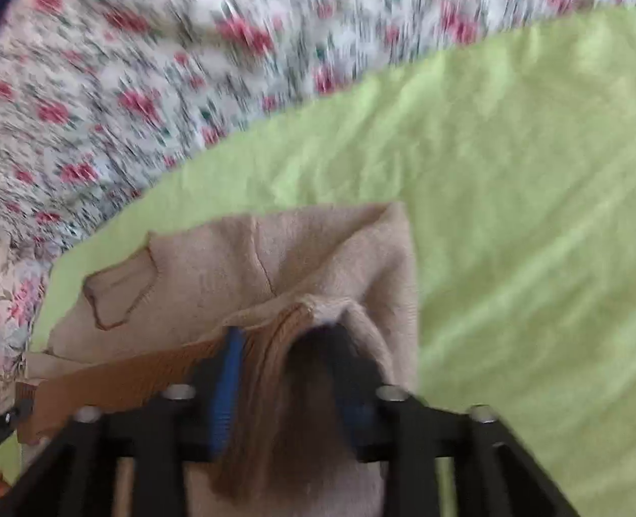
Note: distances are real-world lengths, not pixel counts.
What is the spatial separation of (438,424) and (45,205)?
1.700 feet

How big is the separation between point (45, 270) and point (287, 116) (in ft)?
1.797

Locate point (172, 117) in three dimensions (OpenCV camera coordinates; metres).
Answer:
(-0.148, -0.148, 0.275)

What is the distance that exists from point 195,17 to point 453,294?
0.274 meters

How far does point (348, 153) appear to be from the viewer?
0.215m

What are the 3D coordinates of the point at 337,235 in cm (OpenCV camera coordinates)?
(1.2, -1.3, 18.1)

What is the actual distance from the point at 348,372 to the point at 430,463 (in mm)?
40

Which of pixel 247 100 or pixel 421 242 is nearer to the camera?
pixel 421 242

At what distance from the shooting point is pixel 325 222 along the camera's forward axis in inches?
7.38

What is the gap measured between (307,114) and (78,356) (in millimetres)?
344

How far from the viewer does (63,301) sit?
0.347 meters

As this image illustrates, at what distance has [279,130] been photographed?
263 millimetres

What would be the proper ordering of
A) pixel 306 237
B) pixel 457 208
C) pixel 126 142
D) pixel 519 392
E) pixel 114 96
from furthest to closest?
pixel 126 142
pixel 114 96
pixel 306 237
pixel 457 208
pixel 519 392

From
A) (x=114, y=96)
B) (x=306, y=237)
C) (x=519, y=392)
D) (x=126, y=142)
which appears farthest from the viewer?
(x=126, y=142)

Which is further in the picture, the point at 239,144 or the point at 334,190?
the point at 239,144

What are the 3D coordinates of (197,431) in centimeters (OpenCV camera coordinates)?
(-2.9, 4.4, 6.6)

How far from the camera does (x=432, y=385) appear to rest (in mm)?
127

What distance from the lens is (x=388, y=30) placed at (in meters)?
0.215

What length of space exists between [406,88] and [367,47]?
0.060 m

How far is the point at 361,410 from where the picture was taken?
79 mm

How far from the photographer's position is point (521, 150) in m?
0.142

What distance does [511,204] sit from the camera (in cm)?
13.6

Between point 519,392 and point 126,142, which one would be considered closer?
point 519,392
